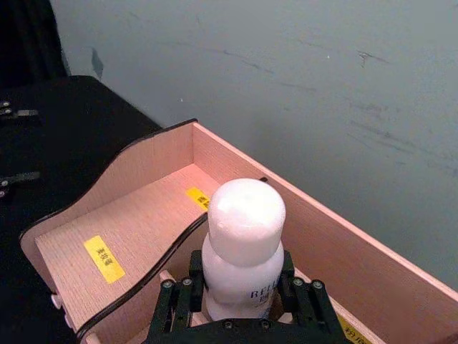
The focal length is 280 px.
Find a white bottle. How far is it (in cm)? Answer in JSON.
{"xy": [242, 249], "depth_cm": 11.8}
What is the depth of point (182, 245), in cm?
20.2
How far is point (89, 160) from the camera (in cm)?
46.0
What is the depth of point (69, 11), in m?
0.66
